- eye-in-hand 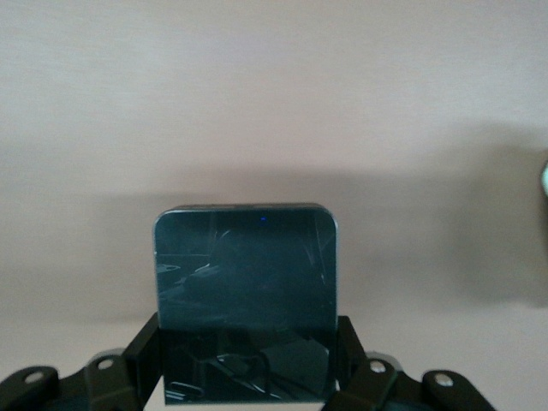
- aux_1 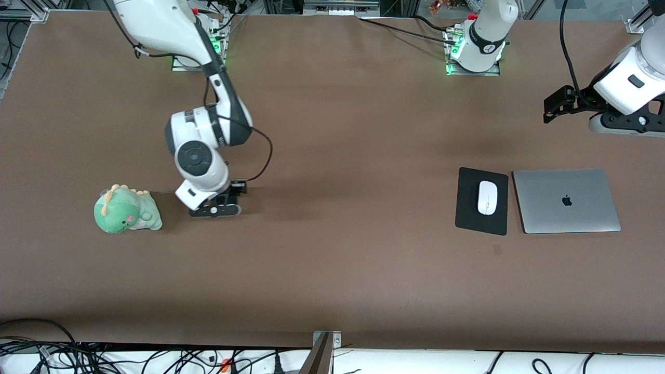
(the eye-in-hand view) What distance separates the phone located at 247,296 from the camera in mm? 133 mm
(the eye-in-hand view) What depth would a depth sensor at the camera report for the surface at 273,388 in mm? 135 mm
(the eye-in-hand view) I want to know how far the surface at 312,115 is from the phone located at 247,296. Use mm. 123 mm
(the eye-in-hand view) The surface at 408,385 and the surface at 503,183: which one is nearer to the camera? The surface at 408,385
